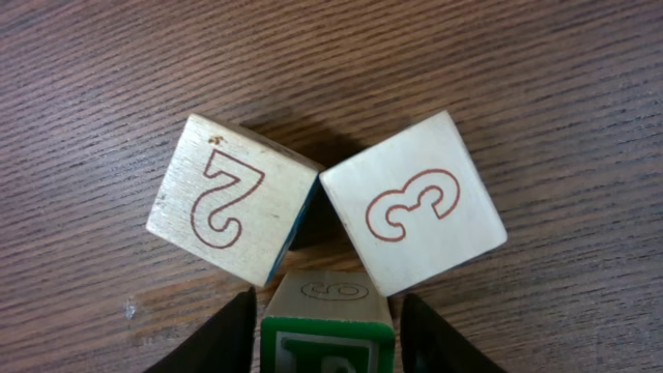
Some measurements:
Compare the point at (x=600, y=188) with the point at (x=392, y=263): which one is closer to the camera?
=> the point at (x=392, y=263)
Depth reading at the point at (x=66, y=41)? Use mm.
=> 103mm
Depth reading at the point at (x=643, y=153)? Use mm.
=> 92mm
